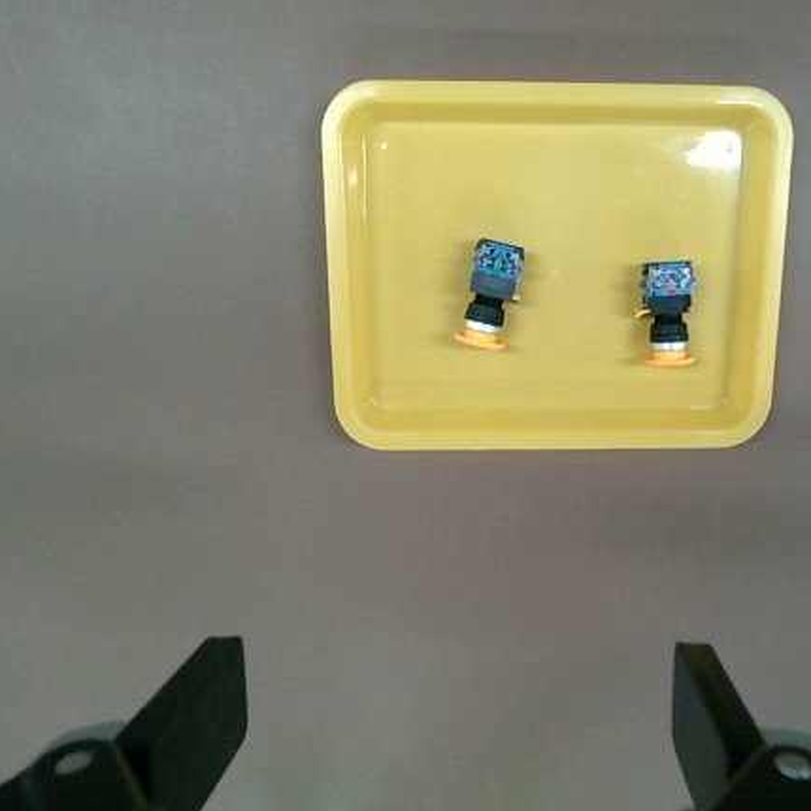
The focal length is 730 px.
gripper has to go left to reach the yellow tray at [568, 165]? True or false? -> false
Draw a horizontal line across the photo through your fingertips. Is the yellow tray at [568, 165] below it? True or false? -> false
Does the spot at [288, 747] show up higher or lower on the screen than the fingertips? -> lower
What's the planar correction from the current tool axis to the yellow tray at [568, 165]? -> 55 millimeters right, 184 millimeters up
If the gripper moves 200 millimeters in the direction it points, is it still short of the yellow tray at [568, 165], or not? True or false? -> true
